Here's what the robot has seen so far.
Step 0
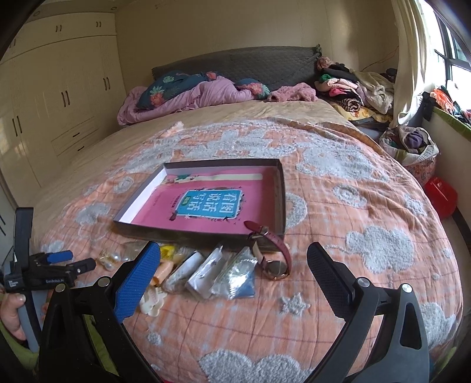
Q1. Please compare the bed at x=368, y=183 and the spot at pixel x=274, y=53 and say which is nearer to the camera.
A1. the bed at x=368, y=183

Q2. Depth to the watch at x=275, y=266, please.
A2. 23.1 cm

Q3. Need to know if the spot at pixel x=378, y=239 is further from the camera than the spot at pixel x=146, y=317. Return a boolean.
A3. true

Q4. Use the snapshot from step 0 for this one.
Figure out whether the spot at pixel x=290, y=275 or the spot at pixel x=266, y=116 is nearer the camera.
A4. the spot at pixel x=290, y=275

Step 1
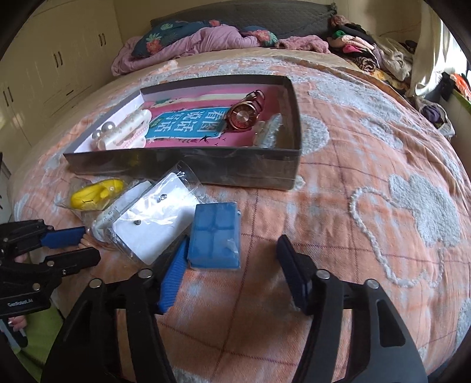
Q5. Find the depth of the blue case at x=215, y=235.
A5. 10.6 cm

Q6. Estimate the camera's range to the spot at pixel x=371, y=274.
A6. 8.6 cm

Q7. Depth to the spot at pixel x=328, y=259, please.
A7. 10.1 cm

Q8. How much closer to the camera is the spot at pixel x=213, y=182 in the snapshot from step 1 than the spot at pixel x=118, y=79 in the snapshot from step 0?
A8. 184.3 cm

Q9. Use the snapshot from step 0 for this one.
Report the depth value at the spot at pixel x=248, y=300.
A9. 19.9 cm

